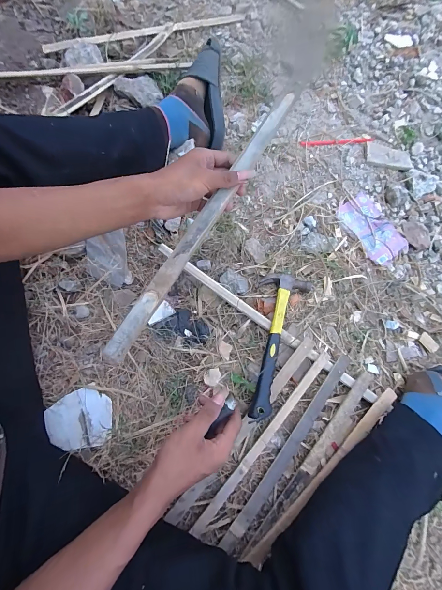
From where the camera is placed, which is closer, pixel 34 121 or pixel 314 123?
pixel 34 121

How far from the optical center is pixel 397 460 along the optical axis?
1.248 feet

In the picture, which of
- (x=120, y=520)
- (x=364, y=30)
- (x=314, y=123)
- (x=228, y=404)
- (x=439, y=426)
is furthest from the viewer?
(x=364, y=30)

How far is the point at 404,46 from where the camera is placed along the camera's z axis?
2.360ft

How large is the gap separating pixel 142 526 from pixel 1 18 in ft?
3.61

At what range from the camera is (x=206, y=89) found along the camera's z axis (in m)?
0.56

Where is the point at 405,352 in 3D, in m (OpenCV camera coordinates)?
(0.359, 0.112, 0.531)

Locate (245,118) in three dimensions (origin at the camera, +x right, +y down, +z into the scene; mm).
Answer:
(59, -417, 644)

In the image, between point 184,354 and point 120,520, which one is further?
point 184,354

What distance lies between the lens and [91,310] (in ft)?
1.71

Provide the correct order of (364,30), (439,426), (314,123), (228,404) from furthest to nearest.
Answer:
(364,30)
(314,123)
(439,426)
(228,404)

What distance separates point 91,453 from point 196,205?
412 millimetres

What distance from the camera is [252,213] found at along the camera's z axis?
0.59 meters

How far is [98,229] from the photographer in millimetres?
332

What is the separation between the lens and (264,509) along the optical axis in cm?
42.4

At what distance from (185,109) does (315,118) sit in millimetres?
329

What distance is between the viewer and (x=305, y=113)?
0.67m

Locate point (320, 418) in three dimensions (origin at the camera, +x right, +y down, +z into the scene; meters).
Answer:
(0.173, 0.215, 0.473)

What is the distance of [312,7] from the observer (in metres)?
0.76

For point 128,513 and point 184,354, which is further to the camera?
point 184,354

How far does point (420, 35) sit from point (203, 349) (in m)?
1.00

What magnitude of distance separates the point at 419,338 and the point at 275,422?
341mm

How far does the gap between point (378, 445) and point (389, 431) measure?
3.0 cm
